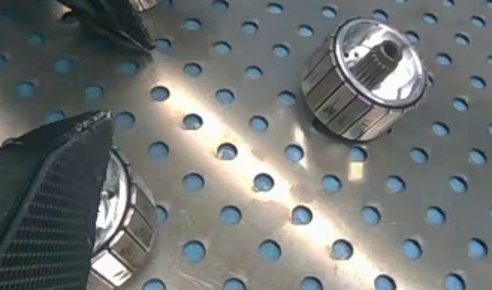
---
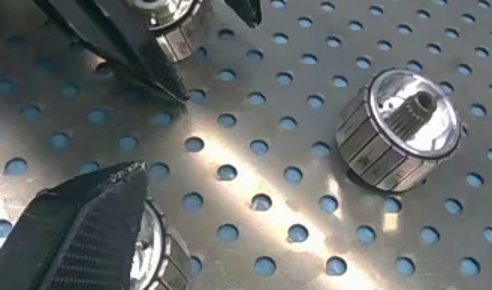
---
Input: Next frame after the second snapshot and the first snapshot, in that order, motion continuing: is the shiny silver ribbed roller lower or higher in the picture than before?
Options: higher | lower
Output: higher
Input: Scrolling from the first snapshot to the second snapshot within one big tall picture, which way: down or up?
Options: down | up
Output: up
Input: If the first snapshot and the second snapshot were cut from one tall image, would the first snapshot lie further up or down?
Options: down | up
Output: down
